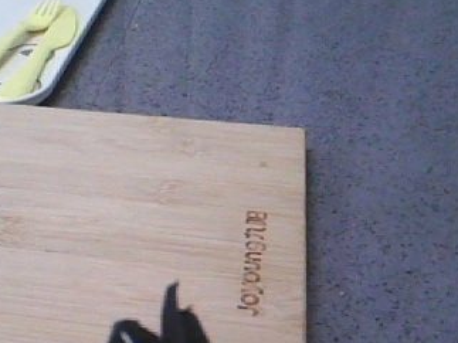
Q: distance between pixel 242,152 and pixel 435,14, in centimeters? 30.0 cm
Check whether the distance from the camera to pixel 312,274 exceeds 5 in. Yes
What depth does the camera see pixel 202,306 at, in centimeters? 29.5 cm
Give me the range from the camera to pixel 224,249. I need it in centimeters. 32.5 cm
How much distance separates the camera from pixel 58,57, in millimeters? 499 mm
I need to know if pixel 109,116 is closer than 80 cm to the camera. Yes
